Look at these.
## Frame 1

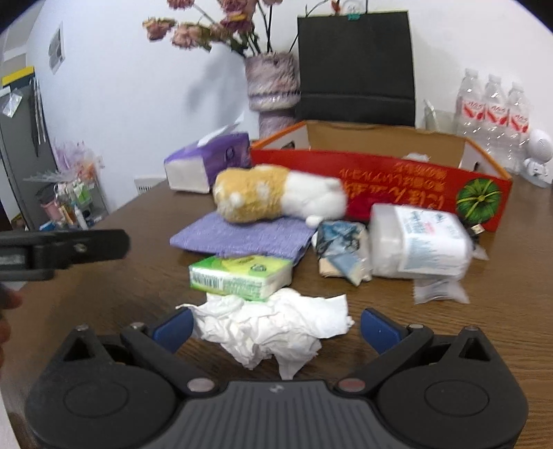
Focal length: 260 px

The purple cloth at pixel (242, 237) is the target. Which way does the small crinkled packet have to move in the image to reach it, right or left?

left

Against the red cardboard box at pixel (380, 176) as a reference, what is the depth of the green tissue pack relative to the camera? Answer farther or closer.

closer

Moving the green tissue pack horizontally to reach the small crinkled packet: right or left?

right

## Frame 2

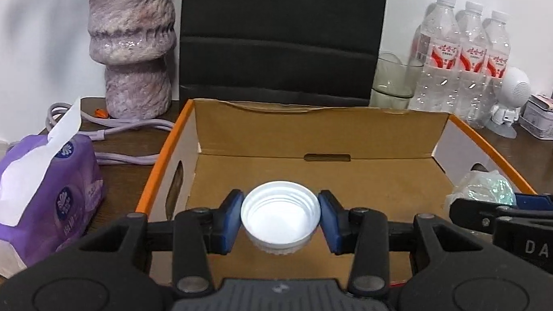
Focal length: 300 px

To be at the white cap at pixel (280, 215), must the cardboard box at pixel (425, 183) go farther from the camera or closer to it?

closer

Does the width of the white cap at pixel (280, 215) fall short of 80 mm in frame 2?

yes

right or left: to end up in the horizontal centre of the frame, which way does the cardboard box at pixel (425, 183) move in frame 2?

left

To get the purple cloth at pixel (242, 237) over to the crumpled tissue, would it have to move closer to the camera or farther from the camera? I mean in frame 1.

closer

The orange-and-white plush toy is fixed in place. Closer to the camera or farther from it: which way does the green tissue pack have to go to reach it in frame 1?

farther

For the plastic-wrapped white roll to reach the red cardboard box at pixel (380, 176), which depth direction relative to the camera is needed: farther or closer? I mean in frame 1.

farther

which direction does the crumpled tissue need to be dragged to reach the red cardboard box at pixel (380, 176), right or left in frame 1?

right

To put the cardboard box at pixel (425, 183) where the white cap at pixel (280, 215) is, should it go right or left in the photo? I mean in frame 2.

left

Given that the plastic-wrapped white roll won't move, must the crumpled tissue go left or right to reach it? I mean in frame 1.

right

